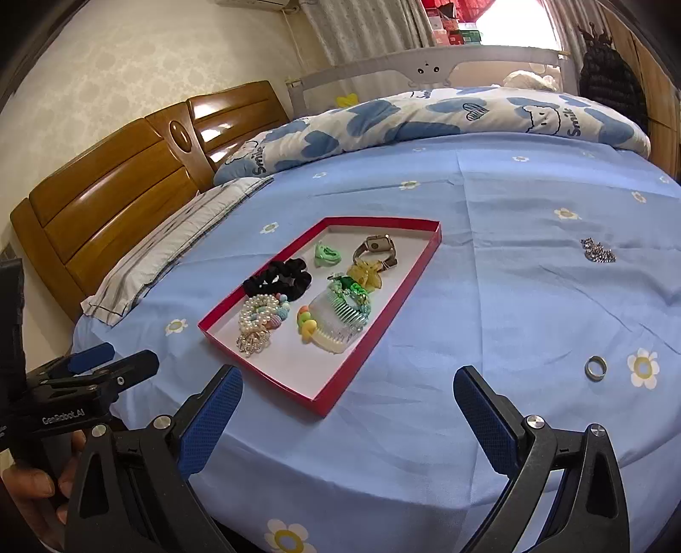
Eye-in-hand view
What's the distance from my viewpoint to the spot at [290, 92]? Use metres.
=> 1.437 metres
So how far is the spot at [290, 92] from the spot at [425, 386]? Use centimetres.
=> 199.5 centimetres
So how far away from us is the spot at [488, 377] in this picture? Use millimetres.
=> 179 millimetres
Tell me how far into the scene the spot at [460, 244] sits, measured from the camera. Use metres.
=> 0.323 metres
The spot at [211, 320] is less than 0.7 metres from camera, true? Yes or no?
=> Yes
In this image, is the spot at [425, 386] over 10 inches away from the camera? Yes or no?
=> No
